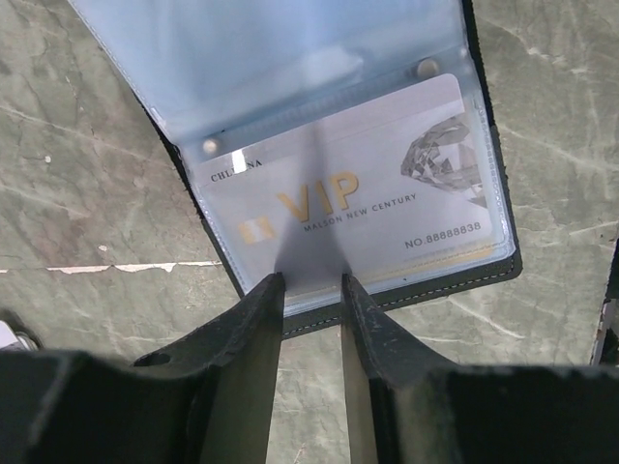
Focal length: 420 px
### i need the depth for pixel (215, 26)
11.7 cm

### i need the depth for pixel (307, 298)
15.4 cm

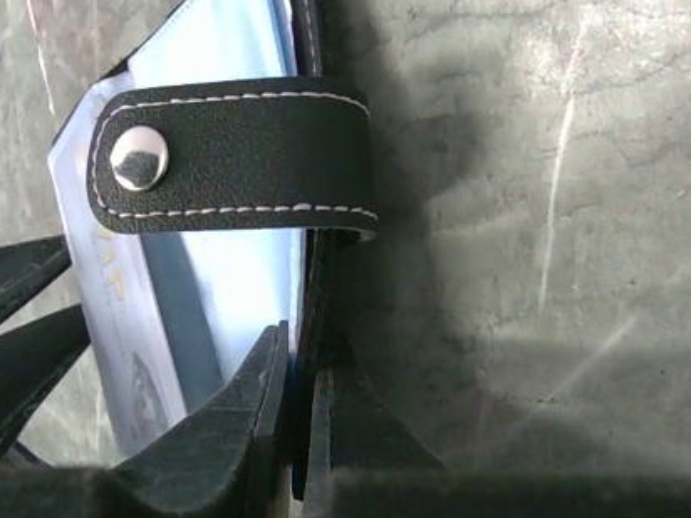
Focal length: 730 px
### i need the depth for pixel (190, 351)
15.4 cm

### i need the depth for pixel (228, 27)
13.1 cm

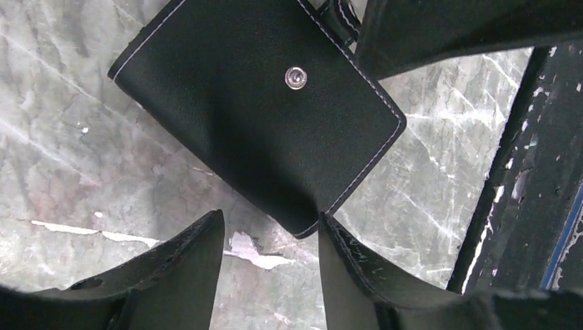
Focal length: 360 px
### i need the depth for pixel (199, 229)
11.5 cm

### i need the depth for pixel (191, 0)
13.0 cm

